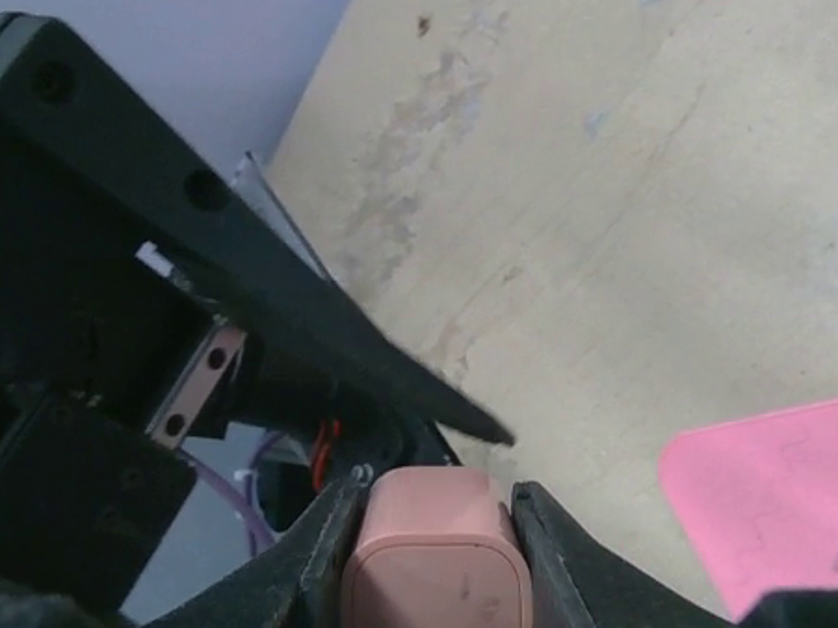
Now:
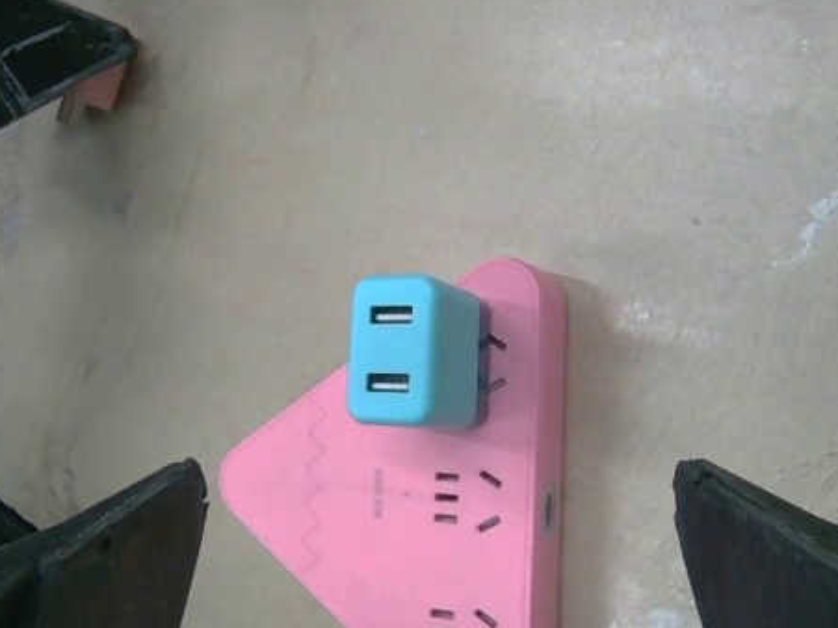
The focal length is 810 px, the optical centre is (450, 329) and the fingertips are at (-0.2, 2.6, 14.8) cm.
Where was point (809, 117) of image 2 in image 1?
out of view
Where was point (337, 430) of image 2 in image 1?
[817, 459]
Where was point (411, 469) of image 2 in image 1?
out of view
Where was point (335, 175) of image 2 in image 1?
out of view
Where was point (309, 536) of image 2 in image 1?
[745, 555]
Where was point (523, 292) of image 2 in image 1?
out of view
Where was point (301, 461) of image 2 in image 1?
[762, 476]
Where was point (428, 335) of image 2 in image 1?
out of view
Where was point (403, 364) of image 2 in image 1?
out of view
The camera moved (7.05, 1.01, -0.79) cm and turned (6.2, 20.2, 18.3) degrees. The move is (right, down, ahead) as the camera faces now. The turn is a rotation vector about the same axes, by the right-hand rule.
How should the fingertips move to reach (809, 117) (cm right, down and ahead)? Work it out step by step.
Match in image 1: out of view, so can't triangulate
Depth by eye ≈ 23.5 cm
Right of the camera = (x - centre x) × depth / focal length = (809 - 450) × 23.5 / 810 = 10.4 cm
Down from the camera = (y - centre y) × depth / focal length = (117 - 329) × 23.5 / 810 = -6.2 cm
Offset = (right, down, depth) - fingertips = (10.4, -6.2, 23.5) - (-0.2, 2.6, 14.8) = (10.6, -8.8, 8.7) cm
Is that point where the fingertips would close? no
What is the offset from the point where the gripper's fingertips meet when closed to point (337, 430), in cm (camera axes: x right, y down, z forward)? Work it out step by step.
Match in image 1: (817, 459)
Lens distortion: small
Without the rotation = (817, 459) rotated by (-6.2, -20.2, -18.3) degrees = (549, 463)
Parallax in x = 549 - 337 = 212 px
Pixels from centre = 549 - 450 = 99 px
Depth = (focal length × move right - pixels from centre × move ahead) / parallax = (810 × 7.05 - 99 × (-0.79)) / 212 = (5710.5 - (-78.21)) / 212 = 5788.71 / 212 = 27.3 cm
Right of the camera = (x - centre x) × depth / focal length = (337 - 450) × 27.3 / 810 = -3.8 cm
Down from the camera = (y - centre y) × depth / focal length = (430 - 329) × 27.3 / 810 = 3.4 cm
Offset = (right, down, depth) - fingertips = (-3.8, 3.4, 27.3) - (-0.2, 2.6, 14.8) = (-3.6, 0.8, 12.5) cm
Is that point where the fingertips would close? no
